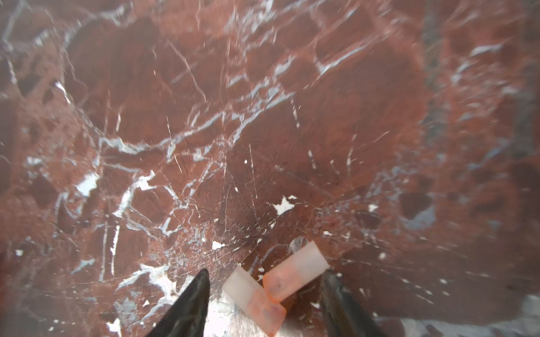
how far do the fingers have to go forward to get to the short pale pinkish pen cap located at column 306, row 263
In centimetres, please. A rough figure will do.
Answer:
1 centimetre
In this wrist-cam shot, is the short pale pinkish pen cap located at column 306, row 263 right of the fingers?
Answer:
Yes
